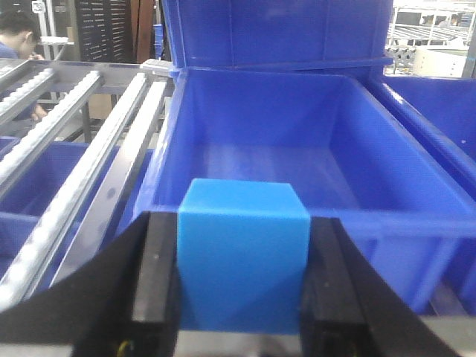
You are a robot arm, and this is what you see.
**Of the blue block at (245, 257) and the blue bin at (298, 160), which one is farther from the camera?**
the blue bin

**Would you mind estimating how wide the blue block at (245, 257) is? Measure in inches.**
1.3 in

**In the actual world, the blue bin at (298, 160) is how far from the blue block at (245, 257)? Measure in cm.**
69.4 cm

